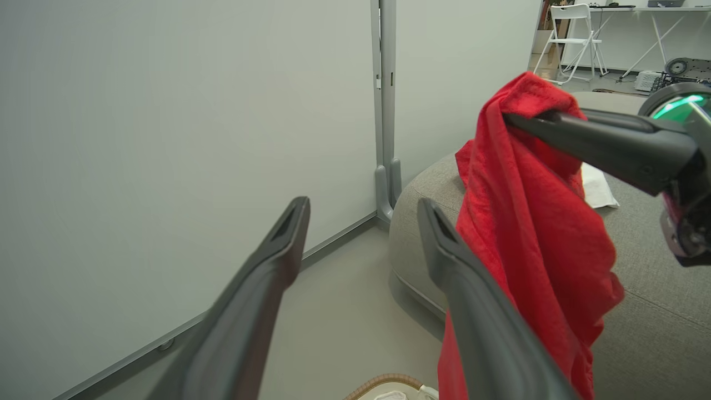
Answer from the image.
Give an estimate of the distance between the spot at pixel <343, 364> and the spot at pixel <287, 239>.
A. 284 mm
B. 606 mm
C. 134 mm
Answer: B
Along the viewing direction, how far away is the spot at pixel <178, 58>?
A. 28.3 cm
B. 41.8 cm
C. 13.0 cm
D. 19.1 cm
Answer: B
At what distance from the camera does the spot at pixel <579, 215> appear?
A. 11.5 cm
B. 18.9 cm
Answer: A
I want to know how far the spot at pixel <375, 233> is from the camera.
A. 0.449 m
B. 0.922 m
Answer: B
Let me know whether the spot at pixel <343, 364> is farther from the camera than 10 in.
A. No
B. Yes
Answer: B
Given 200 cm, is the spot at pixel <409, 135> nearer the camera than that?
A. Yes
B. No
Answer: A
